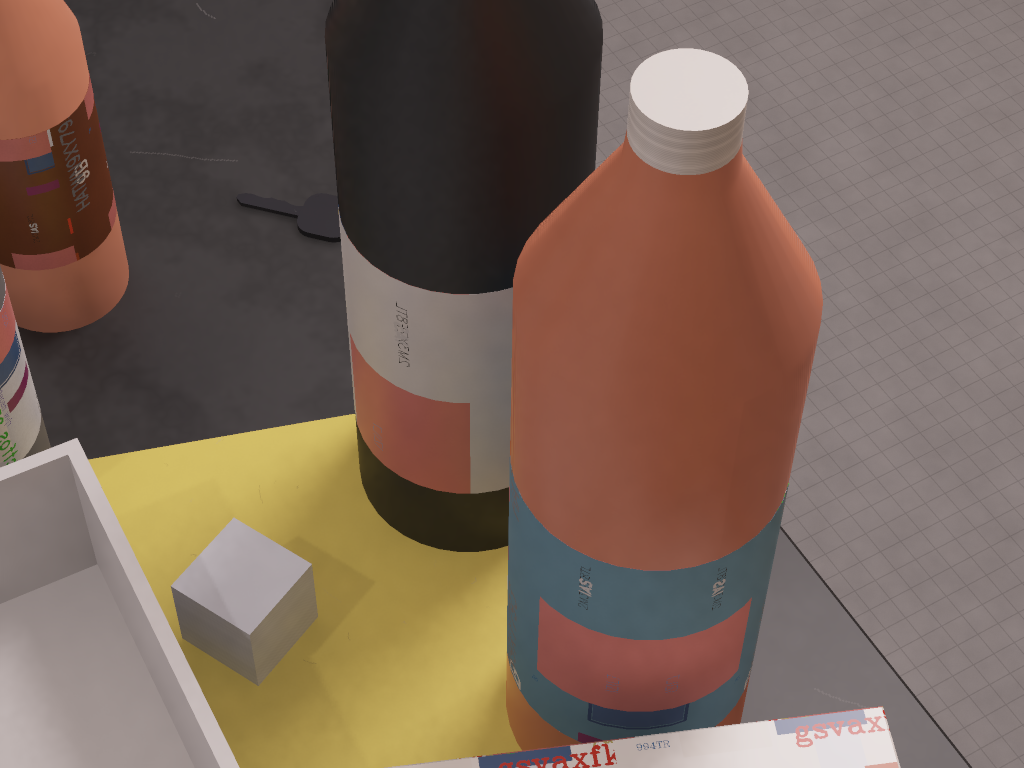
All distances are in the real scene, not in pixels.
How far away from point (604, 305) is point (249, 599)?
0.828 ft

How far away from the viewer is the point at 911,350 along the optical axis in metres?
1.930

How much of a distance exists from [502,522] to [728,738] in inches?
6.42

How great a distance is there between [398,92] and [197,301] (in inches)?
11.22

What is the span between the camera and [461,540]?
31.53 inches

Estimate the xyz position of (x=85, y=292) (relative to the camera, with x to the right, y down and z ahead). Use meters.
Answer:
(-0.178, -0.038, 0.862)

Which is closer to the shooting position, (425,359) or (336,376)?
(425,359)

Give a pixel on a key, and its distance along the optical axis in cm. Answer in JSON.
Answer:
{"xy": [307, 215], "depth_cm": 91.3}

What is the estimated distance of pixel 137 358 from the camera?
86.6 cm

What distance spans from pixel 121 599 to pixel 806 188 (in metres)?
1.395

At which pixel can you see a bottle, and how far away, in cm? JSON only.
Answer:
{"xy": [653, 422], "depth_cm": 56.1}

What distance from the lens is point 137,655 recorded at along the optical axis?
773 mm

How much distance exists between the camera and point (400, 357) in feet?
2.367

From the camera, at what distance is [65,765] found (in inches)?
29.33

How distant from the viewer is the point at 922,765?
753mm

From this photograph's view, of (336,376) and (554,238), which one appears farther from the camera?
(336,376)

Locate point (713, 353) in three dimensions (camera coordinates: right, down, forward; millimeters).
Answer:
(54, -8, 552)

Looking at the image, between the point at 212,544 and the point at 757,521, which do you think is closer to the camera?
the point at 757,521

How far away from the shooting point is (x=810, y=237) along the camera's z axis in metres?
2.017
